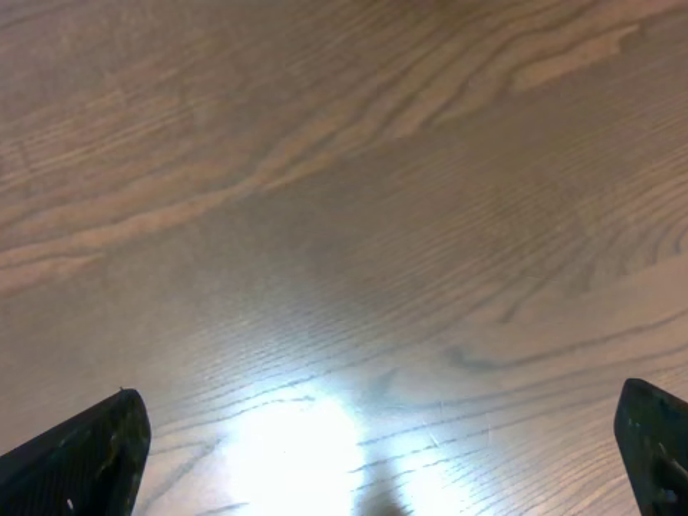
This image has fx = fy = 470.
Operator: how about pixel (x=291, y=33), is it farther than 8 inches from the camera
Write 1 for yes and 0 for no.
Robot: 1
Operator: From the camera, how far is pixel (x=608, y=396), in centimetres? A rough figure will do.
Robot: Pixel (x=608, y=396) sits about 40 centimetres away.
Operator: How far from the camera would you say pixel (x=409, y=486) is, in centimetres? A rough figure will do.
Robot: It's roughly 41 centimetres from the lens.
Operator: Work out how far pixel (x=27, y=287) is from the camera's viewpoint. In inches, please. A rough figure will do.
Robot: 16 inches from the camera.
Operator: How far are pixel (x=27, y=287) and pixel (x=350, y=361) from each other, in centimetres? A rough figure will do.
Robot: My estimate is 28 centimetres.
